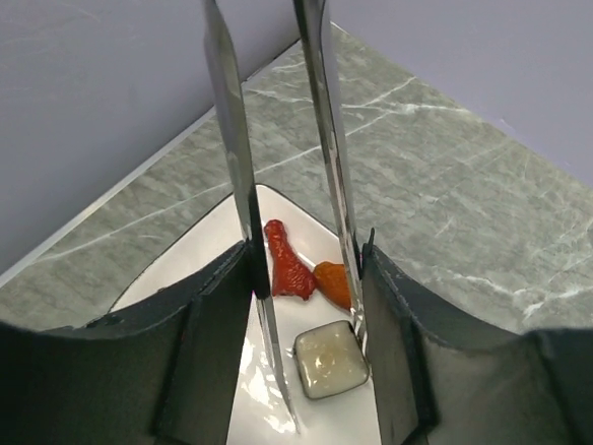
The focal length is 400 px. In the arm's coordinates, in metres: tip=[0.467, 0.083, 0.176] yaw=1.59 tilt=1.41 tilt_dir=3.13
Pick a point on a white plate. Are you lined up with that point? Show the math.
White plate: at (343, 419)
Going straight down, the gripper lands at: (278, 334)
Offset right in the picture ≈ 0.046 m
Offset up in the picture ≈ -0.052 m
Picture right, in the arm's axes = (cos(yaw), sin(yaw)) = (cos(1.59), sin(1.59)) = (-0.019, 1.000)
Picture up, in the arm's axes = (-sin(yaw), cos(yaw)) = (-1.000, -0.019)
Move = offset right × picture right + offset up × picture up = 0.046 × (-0.019, 1.000) + (-0.052) × (-1.000, -0.019) = (0.051, 0.047) m
Goal = tip + move = (0.467, 0.083) + (0.051, 0.047) = (0.518, 0.130) m
Length of the move = √(0.051² + 0.047²) = 0.069 m
Lined up (within 0.02 m)? 0.069 ≥ 0.02, so no
